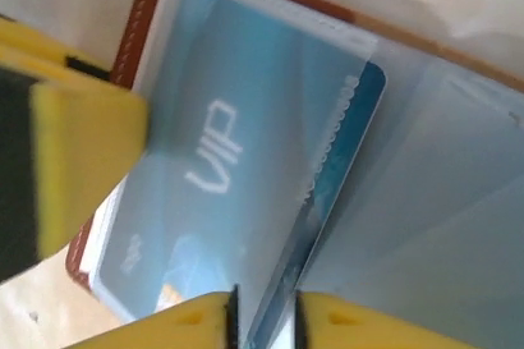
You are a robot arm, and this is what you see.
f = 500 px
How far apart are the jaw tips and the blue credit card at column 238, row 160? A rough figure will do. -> 0.03 m.
